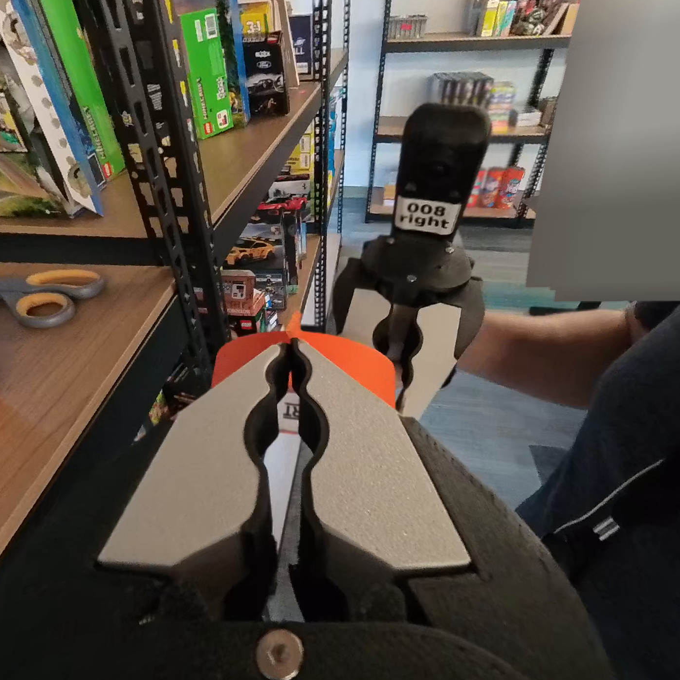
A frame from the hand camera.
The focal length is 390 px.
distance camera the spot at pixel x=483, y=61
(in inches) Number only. 133.8
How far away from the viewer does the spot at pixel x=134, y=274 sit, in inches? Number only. 14.8
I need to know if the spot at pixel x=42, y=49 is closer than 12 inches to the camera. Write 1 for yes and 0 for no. 0
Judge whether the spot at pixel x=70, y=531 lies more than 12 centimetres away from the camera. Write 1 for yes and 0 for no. 0
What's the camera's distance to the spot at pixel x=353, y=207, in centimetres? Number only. 381.8
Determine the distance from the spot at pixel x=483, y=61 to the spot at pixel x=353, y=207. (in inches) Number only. 53.9
